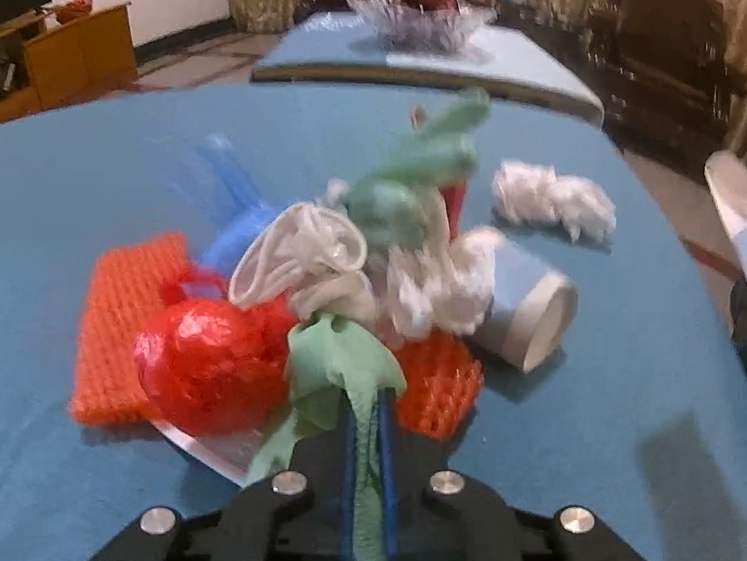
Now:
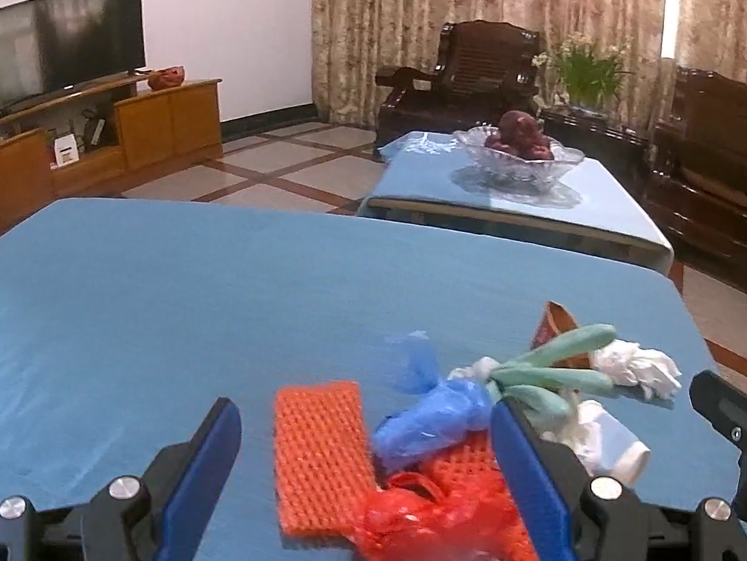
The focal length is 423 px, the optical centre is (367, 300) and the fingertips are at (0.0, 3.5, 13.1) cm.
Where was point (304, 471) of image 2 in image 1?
[107, 340]
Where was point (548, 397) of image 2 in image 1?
[384, 188]
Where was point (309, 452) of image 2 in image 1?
[116, 318]
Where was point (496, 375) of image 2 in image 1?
[345, 198]
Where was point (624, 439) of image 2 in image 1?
[532, 271]
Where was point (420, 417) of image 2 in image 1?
[220, 246]
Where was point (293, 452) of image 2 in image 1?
[99, 319]
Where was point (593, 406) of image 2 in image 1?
[489, 235]
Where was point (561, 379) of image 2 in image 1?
[409, 169]
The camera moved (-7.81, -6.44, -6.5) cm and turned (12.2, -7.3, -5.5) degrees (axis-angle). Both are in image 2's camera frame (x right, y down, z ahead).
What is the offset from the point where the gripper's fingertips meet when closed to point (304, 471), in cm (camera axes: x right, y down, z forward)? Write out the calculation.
In image 1: (107, 340)
Lens distortion: too large to triangulate
Depth by eye ≈ 27.4 cm
Right of the camera ≈ -4.3 cm
Down from the camera ≈ 11.9 cm
From the fingertips = (right, down, depth) - fingertips = (-4.3, 11.9, 27.4) - (0.0, 3.5, 13.1) = (-4.3, 8.4, 14.3) cm
Between the fingers? no
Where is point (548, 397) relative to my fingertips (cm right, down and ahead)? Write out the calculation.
In image 1: (384, 188)
Lens distortion: too large to triangulate
Depth by eye ≈ 23.8 cm
Right of the camera ≈ 11.1 cm
Down from the camera ≈ 5.9 cm
From the fingertips = (right, down, depth) - fingertips = (11.1, 5.9, 23.8) - (0.0, 3.5, 13.1) = (11.1, 2.4, 10.7) cm
Between the fingers? no
